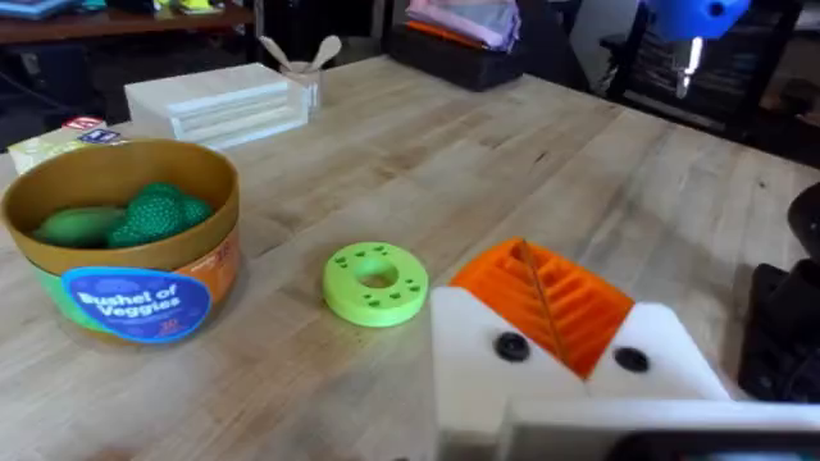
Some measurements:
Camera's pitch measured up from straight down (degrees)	54
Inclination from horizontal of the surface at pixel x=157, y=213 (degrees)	33
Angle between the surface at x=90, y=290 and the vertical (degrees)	5
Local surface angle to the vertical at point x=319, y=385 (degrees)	90
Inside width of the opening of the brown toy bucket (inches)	5
